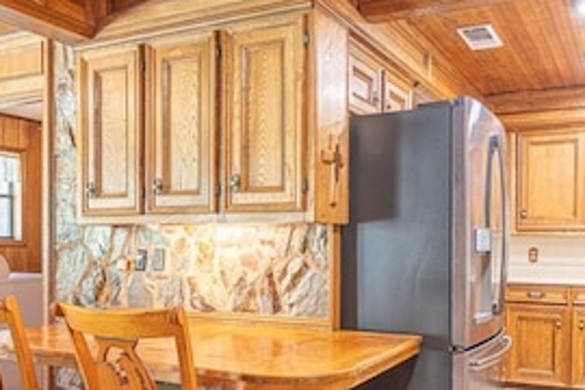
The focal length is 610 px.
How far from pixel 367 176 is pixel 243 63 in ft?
2.62

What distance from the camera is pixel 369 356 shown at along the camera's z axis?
7.42 ft

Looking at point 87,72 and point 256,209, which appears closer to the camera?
point 256,209

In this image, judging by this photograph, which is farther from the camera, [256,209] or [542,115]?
[542,115]

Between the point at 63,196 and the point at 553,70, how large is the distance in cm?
361

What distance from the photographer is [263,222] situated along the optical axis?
2.90 meters

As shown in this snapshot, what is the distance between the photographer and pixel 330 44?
2.94 meters

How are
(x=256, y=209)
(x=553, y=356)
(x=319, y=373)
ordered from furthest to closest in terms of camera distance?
(x=553, y=356) → (x=256, y=209) → (x=319, y=373)

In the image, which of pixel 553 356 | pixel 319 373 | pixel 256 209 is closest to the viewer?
pixel 319 373

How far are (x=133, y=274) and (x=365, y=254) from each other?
1302 mm

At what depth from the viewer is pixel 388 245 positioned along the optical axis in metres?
2.95

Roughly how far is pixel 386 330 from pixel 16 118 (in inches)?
191

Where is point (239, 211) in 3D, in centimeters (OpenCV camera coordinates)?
(-24, 9, 292)

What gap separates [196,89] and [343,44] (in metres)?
0.75

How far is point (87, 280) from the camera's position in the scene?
140 inches

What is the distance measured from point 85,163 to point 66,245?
55cm

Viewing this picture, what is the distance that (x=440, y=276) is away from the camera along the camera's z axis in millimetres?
2789

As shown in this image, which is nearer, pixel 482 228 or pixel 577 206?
pixel 482 228

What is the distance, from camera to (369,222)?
9.93 ft

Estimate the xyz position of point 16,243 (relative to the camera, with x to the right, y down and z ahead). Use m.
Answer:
(-2.70, 0.51, 6.22)

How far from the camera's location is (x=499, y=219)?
10.7ft

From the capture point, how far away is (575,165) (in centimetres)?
518

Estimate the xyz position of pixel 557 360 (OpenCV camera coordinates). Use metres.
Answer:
(2.18, 1.37, 4.75)
